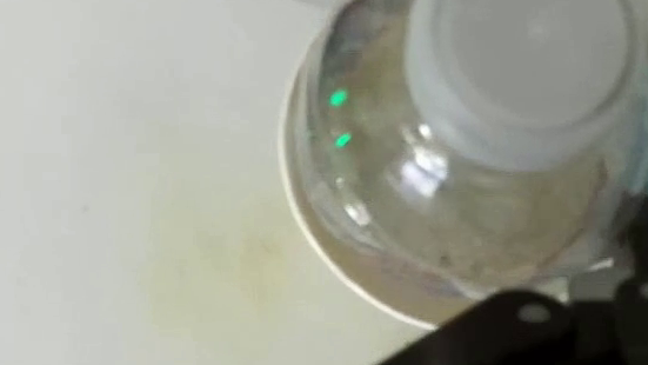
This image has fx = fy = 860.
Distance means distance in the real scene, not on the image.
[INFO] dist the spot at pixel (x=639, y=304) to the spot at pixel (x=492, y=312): 2.2 centimetres
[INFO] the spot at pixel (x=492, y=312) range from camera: 11.8 centimetres
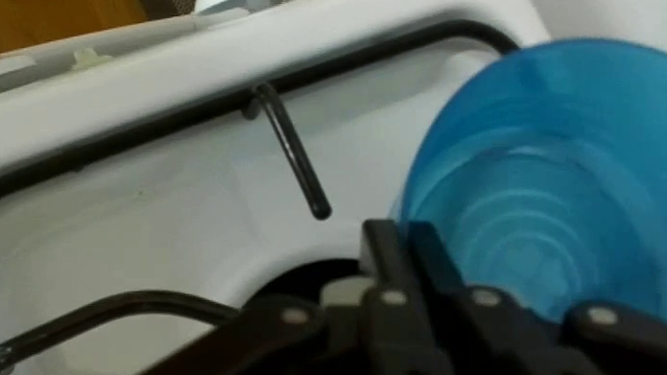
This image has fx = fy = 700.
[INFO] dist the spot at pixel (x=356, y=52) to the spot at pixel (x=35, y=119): 12.3 centimetres
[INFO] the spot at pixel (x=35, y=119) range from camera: 23.4 centimetres
